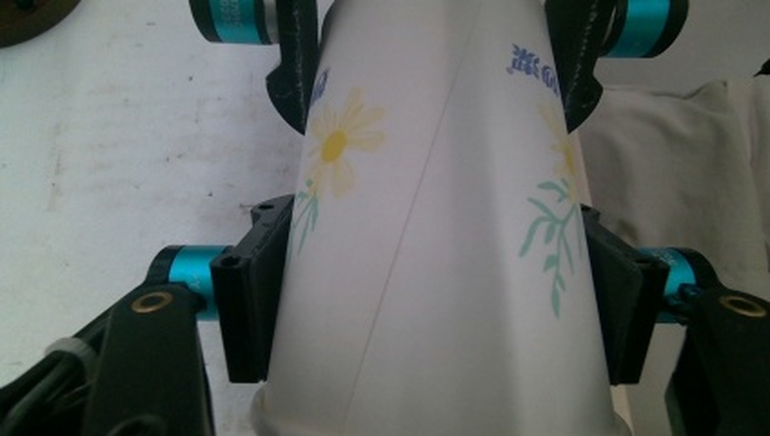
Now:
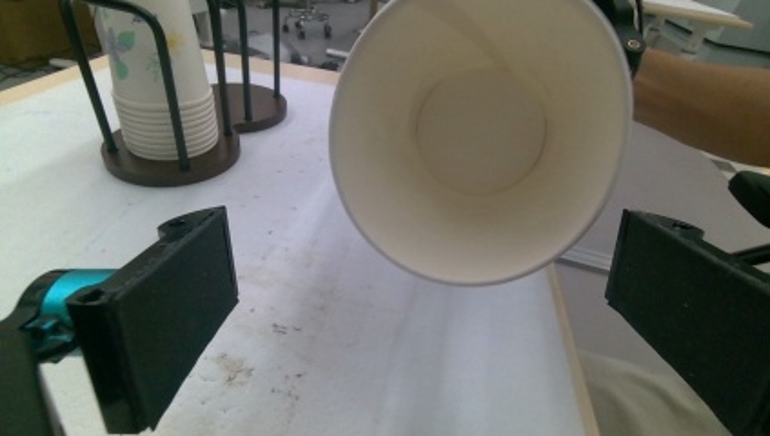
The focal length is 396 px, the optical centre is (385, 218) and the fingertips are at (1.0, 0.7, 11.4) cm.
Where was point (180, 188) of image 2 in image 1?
[43, 39]
